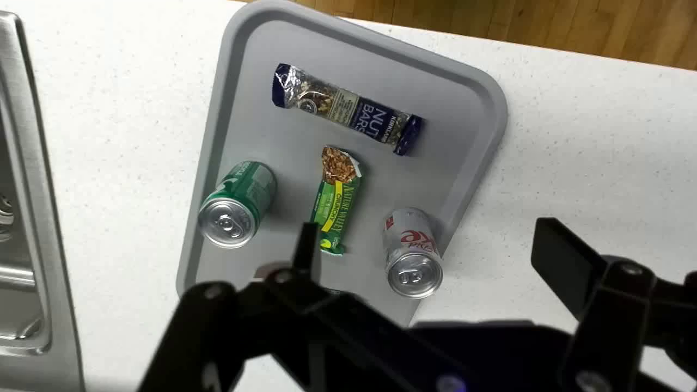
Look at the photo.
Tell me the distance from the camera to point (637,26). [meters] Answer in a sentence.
Its depth is about 1.237 m.
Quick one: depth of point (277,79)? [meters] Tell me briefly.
Close to 0.416 m.
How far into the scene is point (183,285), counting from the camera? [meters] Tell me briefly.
Around 0.513 m.
